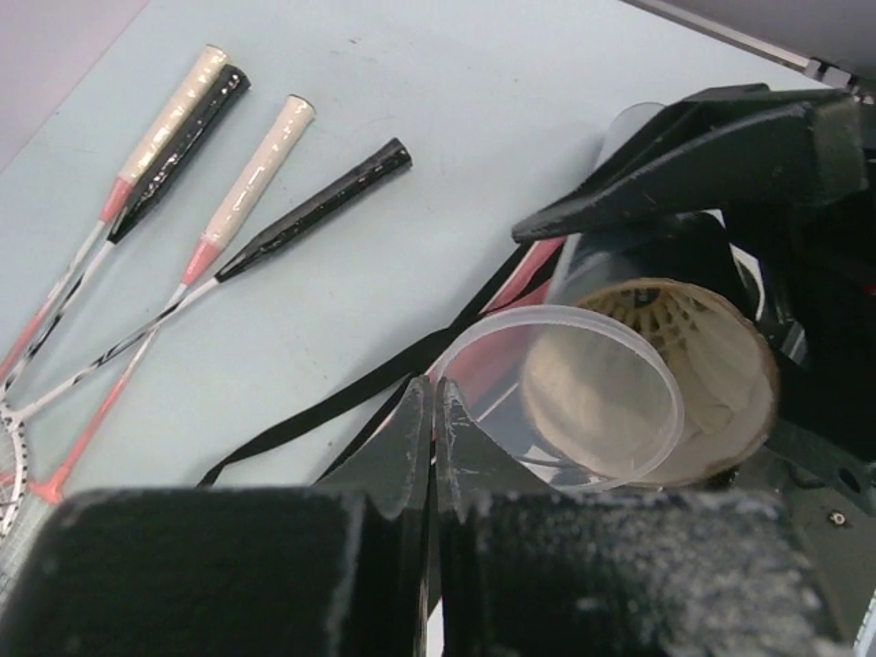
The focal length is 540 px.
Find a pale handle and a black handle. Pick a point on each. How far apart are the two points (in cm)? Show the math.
Pale handle: pixel (189, 92), depth ≈ 53.6 cm
Black handle: pixel (178, 153), depth ≈ 51.7 cm
Gap in the image plane ≈ 6.9 cm
Depth gap = 53.6 - 51.7 = 1.9 cm
Total distance = √(gap in the image plane² + depth gap²) = √(6.9² + 1.9²) = 7.2 cm
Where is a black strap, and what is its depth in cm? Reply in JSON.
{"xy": [412, 362], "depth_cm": 45.0}
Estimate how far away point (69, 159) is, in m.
0.545
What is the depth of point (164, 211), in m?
0.519
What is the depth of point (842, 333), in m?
0.153
